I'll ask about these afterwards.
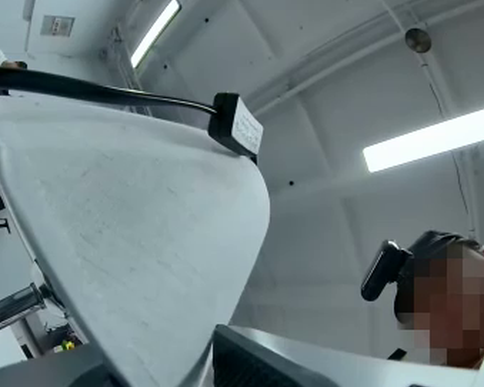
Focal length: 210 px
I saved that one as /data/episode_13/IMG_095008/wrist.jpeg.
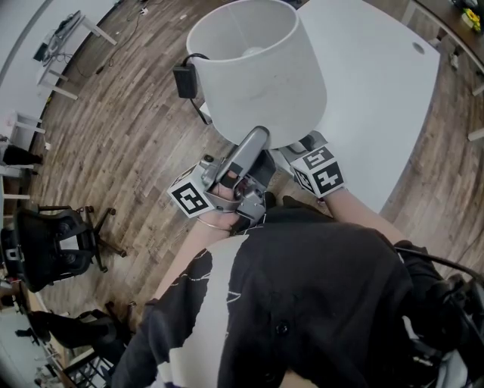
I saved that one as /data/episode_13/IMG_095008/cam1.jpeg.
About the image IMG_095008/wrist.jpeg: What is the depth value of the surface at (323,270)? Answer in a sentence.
Its depth is about 9.4 ft.
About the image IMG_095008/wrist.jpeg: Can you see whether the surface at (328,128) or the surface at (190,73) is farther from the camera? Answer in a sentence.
That would be the surface at (190,73).
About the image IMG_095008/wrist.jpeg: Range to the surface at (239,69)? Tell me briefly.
Around 8.8 ft.
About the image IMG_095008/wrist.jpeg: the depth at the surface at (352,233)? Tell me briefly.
8.4 ft or so.
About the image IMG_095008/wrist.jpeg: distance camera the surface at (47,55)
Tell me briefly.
8.9 ft, roughly.
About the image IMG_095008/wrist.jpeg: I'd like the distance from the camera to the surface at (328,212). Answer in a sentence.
I'd say 8.7 ft.
